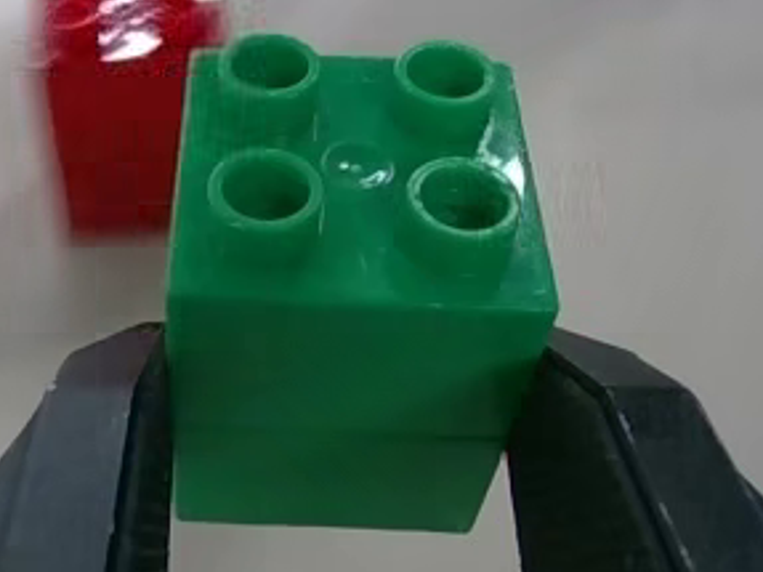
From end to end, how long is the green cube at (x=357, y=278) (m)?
The maximum extent of the green cube at (x=357, y=278) is roughly 0.047 m.
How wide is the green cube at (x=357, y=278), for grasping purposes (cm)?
Edge to edge, the green cube at (x=357, y=278) spans 3.2 cm.
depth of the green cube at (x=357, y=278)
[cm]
The estimated depth of the green cube at (x=357, y=278) from the camera is 8.8 cm.
